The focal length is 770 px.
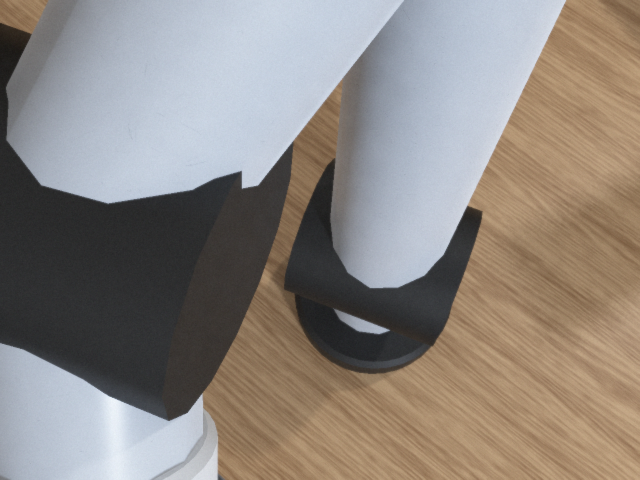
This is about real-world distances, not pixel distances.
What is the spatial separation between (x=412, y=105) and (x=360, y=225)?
0.373 ft

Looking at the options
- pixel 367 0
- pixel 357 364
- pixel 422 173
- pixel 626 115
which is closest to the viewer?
pixel 367 0

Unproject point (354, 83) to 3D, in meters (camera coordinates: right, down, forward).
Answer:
(0.012, -0.055, 0.274)

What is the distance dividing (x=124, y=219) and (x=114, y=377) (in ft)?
0.131

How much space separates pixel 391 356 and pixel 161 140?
38.7 cm

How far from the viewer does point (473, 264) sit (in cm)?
58.6

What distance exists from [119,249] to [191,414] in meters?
0.074

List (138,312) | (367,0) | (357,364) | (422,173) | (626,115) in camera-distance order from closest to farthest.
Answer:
(367,0) < (138,312) < (422,173) < (357,364) < (626,115)

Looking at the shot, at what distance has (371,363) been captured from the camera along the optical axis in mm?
530

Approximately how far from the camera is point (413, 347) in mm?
532

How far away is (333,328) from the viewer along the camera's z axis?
536mm

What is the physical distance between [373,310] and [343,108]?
0.158m

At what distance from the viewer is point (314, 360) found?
1.852 feet

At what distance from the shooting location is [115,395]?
0.200 meters

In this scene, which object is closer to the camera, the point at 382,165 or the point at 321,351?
the point at 382,165

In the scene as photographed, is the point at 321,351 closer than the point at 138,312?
No

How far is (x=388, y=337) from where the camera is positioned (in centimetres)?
53.4

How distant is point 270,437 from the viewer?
548mm

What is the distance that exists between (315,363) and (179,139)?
0.414 metres

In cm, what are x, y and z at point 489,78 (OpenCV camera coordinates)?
(5.2, -5.0, 23.9)

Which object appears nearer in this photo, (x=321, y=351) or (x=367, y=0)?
(x=367, y=0)

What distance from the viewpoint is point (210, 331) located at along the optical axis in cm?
21.1

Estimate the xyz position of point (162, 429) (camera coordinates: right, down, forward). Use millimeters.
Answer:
(-44, 53, 217)
